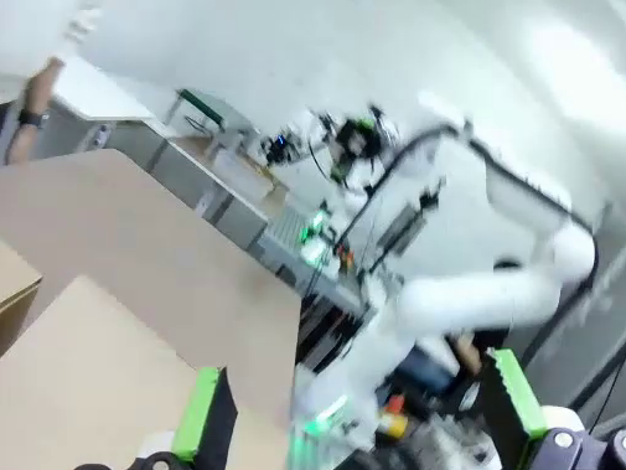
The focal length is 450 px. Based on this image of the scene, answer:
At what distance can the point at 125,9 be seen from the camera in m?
2.261

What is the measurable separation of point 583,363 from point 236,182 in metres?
2.943

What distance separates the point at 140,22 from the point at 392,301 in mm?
2506

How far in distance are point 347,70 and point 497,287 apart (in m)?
2.656

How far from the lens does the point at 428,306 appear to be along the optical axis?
85.9 cm

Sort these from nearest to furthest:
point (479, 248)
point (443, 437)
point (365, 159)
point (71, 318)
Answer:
point (71, 318)
point (365, 159)
point (443, 437)
point (479, 248)

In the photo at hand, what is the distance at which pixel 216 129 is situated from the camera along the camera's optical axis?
7.403 feet

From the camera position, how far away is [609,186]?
10.384ft

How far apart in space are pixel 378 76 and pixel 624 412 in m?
2.990

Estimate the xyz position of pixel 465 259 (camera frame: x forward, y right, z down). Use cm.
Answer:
(344.5, 121.4, 19.2)

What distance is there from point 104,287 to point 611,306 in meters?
3.801

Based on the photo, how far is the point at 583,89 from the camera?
97.20 inches

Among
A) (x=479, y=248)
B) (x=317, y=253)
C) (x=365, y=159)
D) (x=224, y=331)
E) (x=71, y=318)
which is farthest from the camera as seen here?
(x=479, y=248)

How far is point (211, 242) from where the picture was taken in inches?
37.77

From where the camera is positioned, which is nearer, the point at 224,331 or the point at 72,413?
the point at 72,413

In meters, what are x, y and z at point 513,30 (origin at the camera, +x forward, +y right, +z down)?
(2.544, 1.298, -1.361)

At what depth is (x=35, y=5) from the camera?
50.6cm

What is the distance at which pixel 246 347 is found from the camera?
71.0 cm

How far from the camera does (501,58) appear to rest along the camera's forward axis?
9.803ft

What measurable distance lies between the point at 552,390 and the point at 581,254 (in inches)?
112.22

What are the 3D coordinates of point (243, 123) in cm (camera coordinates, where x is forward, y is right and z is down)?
(247.1, -39.4, -63.0)

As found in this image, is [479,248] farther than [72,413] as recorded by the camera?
Yes

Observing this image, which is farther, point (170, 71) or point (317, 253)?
point (170, 71)
